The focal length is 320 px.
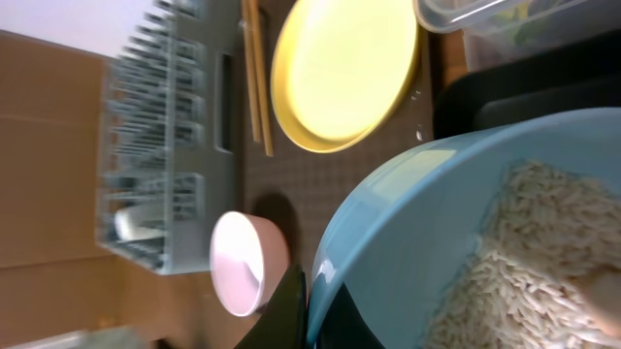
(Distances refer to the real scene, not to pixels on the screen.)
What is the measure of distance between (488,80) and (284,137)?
9.35 inches

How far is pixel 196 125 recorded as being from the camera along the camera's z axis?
43.7 centimetres

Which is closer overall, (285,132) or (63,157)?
(285,132)

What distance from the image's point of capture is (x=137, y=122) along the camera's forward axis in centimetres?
71.2

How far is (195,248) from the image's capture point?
0.419 metres

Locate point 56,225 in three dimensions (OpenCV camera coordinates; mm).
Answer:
(-682, 142, 848)

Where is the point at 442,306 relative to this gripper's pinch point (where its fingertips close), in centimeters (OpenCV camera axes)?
(5.1, 1.5, 2.2)

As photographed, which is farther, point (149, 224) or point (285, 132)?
point (149, 224)

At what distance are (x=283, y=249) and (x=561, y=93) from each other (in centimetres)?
28.4

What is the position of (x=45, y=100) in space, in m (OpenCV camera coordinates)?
(-0.713, -0.198, 0.847)

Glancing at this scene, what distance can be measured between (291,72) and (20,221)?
34.32 inches

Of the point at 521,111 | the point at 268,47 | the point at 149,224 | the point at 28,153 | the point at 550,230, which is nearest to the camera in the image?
the point at 550,230

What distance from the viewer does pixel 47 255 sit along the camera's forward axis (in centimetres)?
83.0

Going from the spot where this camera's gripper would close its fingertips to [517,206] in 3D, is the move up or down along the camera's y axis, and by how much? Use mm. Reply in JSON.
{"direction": "up", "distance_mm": 23}

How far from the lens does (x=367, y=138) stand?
29.1 centimetres

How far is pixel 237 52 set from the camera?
1.535ft

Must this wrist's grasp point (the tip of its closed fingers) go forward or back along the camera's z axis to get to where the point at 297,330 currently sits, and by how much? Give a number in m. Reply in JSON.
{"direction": "back", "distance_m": 0.033}

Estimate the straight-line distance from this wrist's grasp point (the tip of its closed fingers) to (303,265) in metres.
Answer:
0.264

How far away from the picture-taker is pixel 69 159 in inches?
34.40

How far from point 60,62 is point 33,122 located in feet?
0.610

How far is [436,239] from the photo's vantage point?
110 mm

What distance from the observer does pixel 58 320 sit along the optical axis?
83.8cm

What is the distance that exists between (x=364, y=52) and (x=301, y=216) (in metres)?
0.183

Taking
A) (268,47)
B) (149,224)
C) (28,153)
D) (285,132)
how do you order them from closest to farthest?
1. (285,132)
2. (268,47)
3. (149,224)
4. (28,153)

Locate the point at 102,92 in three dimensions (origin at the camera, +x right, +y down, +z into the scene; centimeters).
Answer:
(-61.6, -24.2, 93.7)

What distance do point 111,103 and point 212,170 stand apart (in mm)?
520

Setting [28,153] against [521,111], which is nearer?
[521,111]
